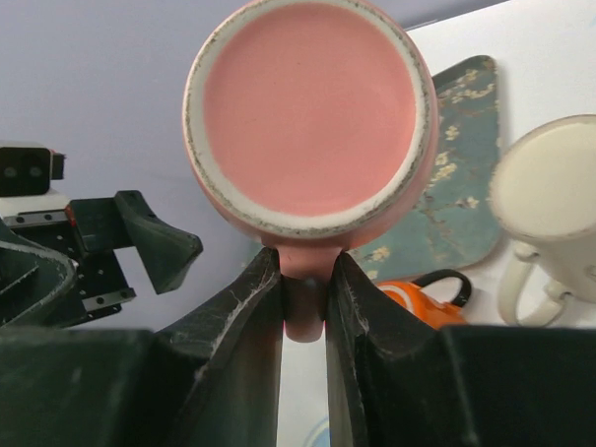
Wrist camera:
With pixel columns counted from the left edge, is the centre column minus the orange mug @ (x=439, y=314)'s column negative or positive?
A: negative B: positive
=> A
Which should a helper touch first if told to work through the objects from left to right in this photo, the pink faceted mug @ (x=311, y=108) or the cream mug @ (x=587, y=209)?
A: the cream mug B: the pink faceted mug
=> B
Which side should I shove the cream mug @ (x=587, y=209) from, left or right, so it slides out of the frame across the closer side edge?
A: left B: right
=> A
Sweeping sideways from the photo's centre, which direction gets you to the edge without ever passing the orange mug @ (x=439, y=314), left or right?
A: right B: left
=> B
